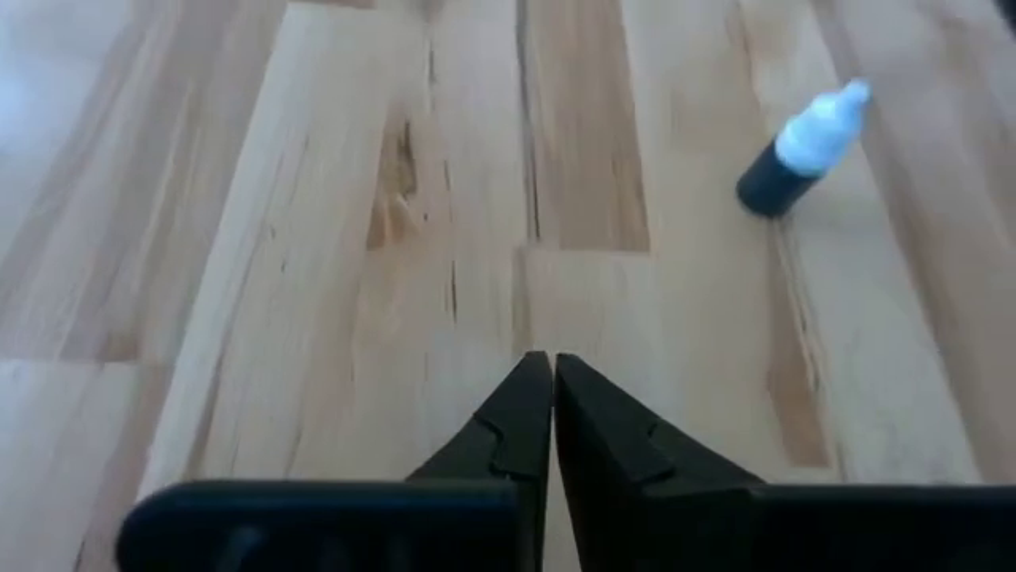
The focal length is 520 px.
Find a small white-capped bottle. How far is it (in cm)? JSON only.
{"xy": [816, 137], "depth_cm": 14.7}
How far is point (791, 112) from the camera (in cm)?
20.8
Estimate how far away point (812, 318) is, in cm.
16.5
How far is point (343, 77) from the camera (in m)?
0.192
